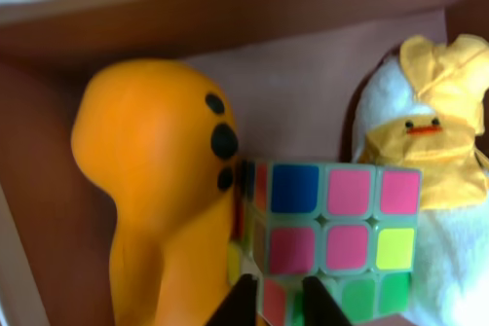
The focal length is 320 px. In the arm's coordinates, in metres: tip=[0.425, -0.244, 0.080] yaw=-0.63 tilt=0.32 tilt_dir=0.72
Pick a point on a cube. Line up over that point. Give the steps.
Cube: pixel (348, 244)
Going straight down, the gripper lands at: (277, 283)
Error right in the picture ~ 0.024 m
Error up in the picture ~ 0.009 m
Picture right, in the arm's axes = (cos(yaw), sin(yaw)) = (cos(-0.63), sin(-0.63)) = (0.808, -0.589)
Picture up, in the arm's axes = (-sin(yaw), cos(yaw)) = (0.589, 0.808)
Move = error right * picture right + error up * picture up = 0.024 * (0.808, -0.589) + 0.009 * (0.589, 0.808) = (0.025, -0.007) m
New position = tip + move = (0.425, -0.244) + (0.025, -0.007) = (0.450, -0.251) m
Length of the move = sqrt(0.025**2 + (-0.007)**2) = 0.026 m
Lined up before moving (within 0.02 m)? 0.026 >= 0.02, so no
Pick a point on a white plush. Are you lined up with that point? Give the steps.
White plush: pixel (486, 263)
Going straight down, the gripper lands at: (277, 283)
Error right in the picture ~ 0.073 m
Error up in the picture ~ 0.002 m
Picture right, in the arm's axes = (cos(yaw), sin(yaw)) = (cos(-0.63), sin(-0.63)) = (0.808, -0.589)
Picture up, in the arm's axes = (-sin(yaw), cos(yaw)) = (0.589, 0.808)
Move = error right * picture right + error up * picture up = 0.073 * (0.808, -0.589) + 0.002 * (0.589, 0.808) = (0.060, -0.041) m
New position = tip + move = (0.425, -0.244) + (0.060, -0.041) = (0.485, -0.285) m
Length of the move = sqrt(0.060**2 + (-0.041)**2) = 0.073 m
Lined up (within 0.02 m)? 0.073 >= 0.02, so no
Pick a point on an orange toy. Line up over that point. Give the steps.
Orange toy: pixel (155, 142)
Going straight down, the gripper lands at: (277, 283)
Error right in the picture ~ -0.041 m
Error up in the picture ~ 0.042 m
Picture right, in the arm's axes = (cos(yaw), sin(yaw)) = (cos(-0.63), sin(-0.63)) = (0.808, -0.589)
Picture up, in the arm's axes = (-sin(yaw), cos(yaw)) = (0.589, 0.808)
Move = error right * picture right + error up * picture up = -0.041 * (0.808, -0.589) + 0.042 * (0.589, 0.808) = (-0.008, 0.058) m
New position = tip + move = (0.425, -0.244) + (-0.008, 0.058) = (0.417, -0.186) m
Length of the move = sqrt((-0.008)**2 + 0.058**2) = 0.059 m
Lined up before moving (within 0.02 m)? 0.059 >= 0.02, so no
